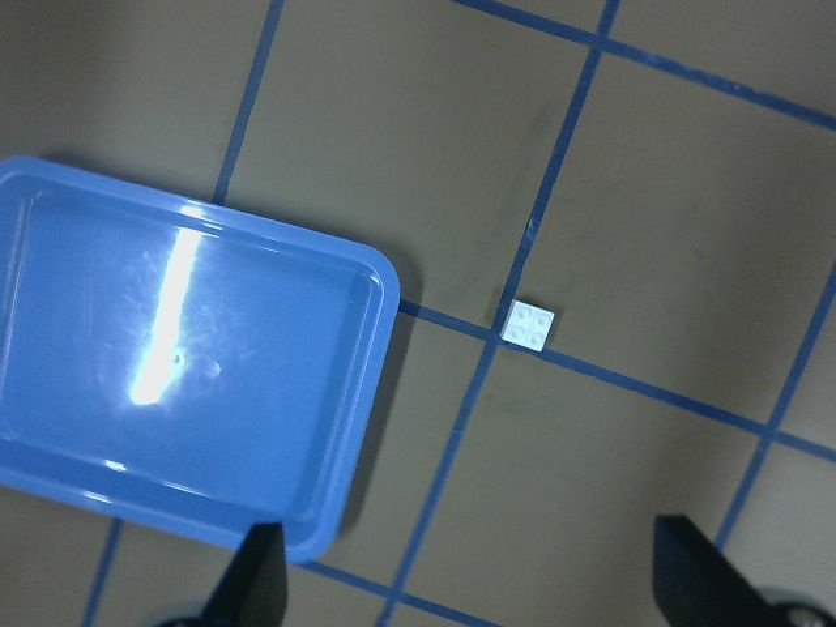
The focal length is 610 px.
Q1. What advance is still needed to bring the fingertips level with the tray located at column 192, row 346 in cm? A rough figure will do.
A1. 34

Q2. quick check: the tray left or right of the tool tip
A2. left

